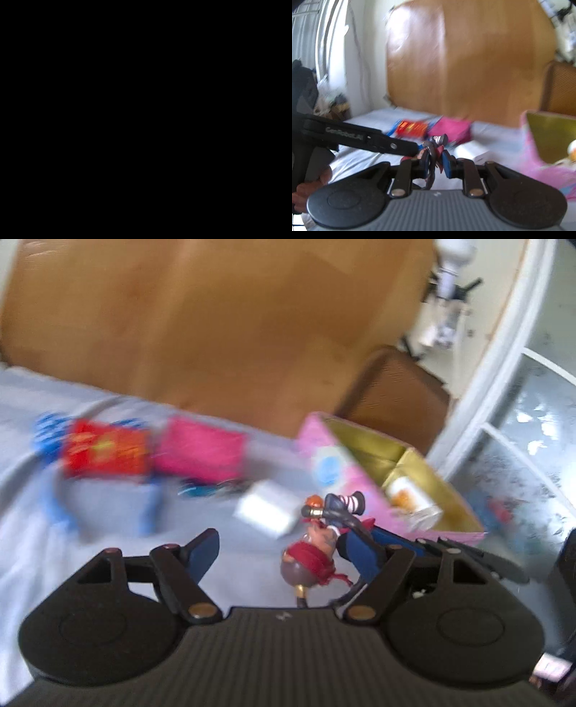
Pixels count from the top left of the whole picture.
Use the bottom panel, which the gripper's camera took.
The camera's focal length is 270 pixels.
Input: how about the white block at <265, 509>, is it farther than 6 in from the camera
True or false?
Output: true
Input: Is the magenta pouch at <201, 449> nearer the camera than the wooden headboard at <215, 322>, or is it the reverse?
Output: the magenta pouch
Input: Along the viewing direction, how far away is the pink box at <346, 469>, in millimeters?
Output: 343 mm
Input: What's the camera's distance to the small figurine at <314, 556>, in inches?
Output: 5.4 in
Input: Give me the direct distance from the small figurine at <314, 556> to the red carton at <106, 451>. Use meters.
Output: 0.208 m
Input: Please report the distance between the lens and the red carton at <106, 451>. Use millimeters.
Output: 214 mm
